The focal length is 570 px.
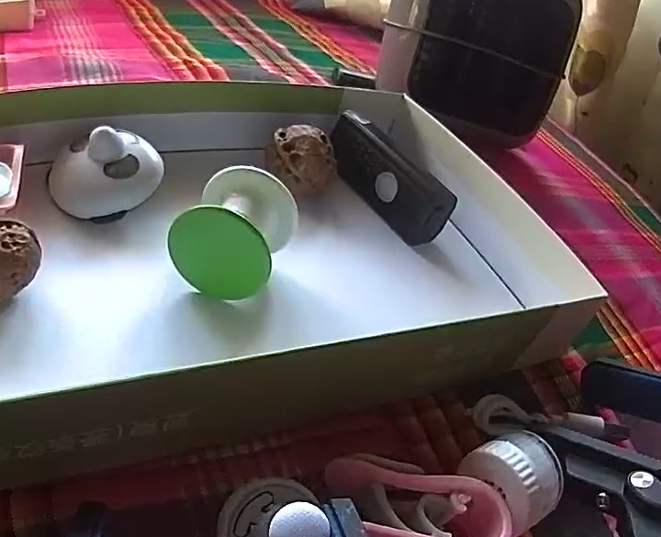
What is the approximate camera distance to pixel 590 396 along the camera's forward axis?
199mm

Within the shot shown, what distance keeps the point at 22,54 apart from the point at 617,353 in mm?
364

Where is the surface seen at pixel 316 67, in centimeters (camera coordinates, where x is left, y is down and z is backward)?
(0.5, -14.5, -39.2)

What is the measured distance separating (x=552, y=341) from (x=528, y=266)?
4.0cm

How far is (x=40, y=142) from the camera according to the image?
200 mm

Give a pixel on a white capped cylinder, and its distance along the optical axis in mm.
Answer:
(513,473), 132 mm

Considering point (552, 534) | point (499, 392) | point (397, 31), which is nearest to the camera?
point (552, 534)

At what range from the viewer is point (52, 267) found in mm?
166

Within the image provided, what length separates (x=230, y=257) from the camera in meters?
0.166

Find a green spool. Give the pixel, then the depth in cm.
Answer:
(229, 234), 16.2 cm

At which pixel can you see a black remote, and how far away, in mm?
(389, 188), 238 mm

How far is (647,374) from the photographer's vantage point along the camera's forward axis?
181mm

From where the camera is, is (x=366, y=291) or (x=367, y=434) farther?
(x=366, y=291)

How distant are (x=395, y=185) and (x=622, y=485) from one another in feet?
0.478

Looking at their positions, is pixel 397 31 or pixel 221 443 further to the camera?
pixel 397 31

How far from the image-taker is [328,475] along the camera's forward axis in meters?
0.133

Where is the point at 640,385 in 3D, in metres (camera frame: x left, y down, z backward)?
(-0.115, 0.036, -0.182)

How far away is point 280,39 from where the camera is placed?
42.9 centimetres

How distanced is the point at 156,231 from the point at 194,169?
0.154 ft

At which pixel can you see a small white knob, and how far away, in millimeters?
(297, 530), 98 millimeters

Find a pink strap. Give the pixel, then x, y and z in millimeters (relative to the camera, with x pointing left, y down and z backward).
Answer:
(417, 509), at (-23, 57, -128)

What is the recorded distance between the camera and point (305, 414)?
0.477 ft
